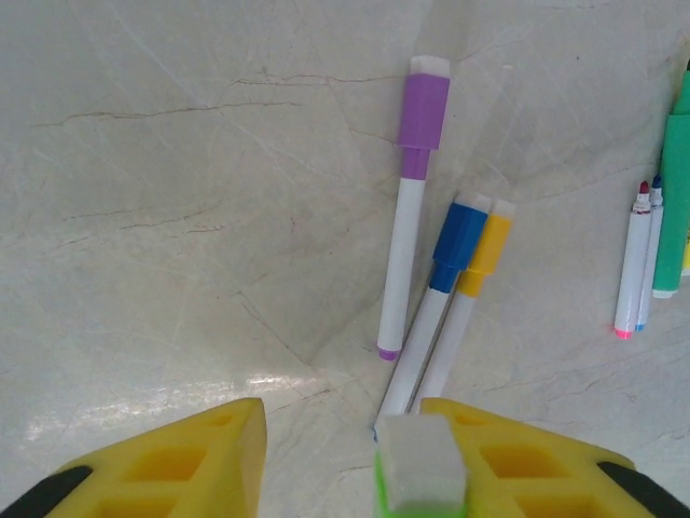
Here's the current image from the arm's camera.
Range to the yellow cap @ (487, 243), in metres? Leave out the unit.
0.170

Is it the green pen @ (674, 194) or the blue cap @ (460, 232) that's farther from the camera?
green pen

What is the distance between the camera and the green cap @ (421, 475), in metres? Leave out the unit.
0.064

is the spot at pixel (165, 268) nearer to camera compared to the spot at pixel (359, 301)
Yes.

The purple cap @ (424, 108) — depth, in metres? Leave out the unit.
0.142

